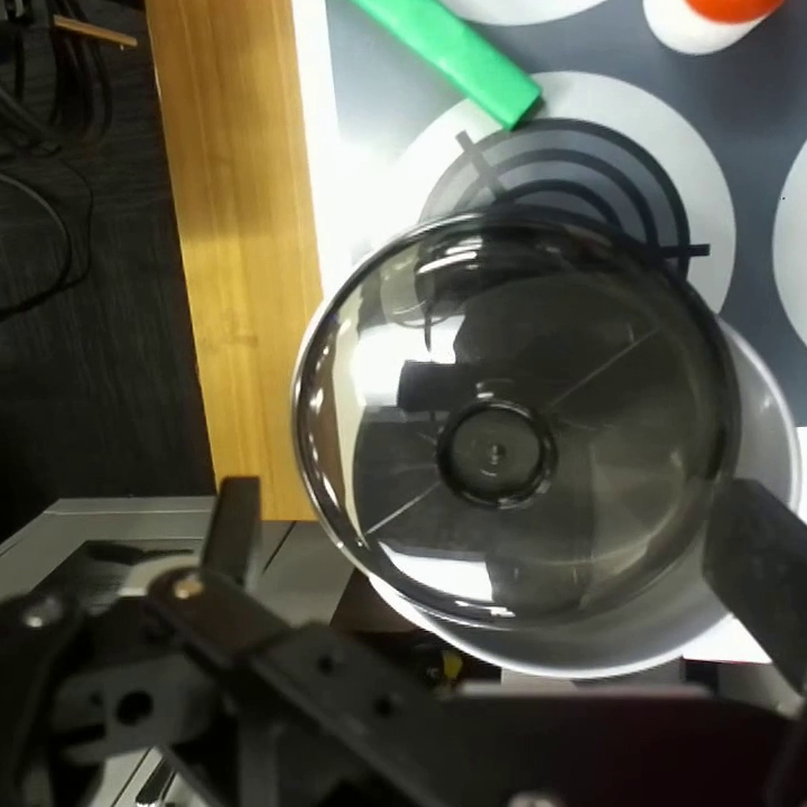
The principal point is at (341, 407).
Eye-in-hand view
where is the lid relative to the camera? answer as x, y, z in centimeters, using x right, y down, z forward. [4.4, 0.1, 20.0]
